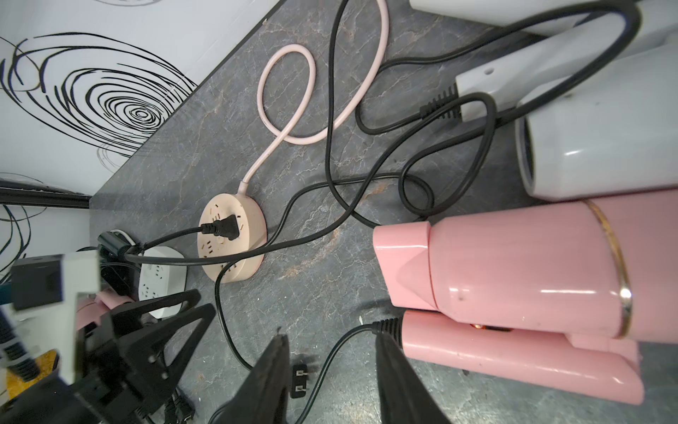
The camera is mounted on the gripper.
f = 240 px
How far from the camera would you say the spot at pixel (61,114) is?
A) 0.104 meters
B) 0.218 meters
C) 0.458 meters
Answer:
C
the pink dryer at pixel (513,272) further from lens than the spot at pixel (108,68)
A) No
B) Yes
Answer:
A
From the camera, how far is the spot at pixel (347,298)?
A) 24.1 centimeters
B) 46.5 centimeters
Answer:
A
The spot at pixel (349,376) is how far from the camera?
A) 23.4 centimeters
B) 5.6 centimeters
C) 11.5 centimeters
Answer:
A
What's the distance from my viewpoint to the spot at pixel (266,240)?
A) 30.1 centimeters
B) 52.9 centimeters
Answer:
A
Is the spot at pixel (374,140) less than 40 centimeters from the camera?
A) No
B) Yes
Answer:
B
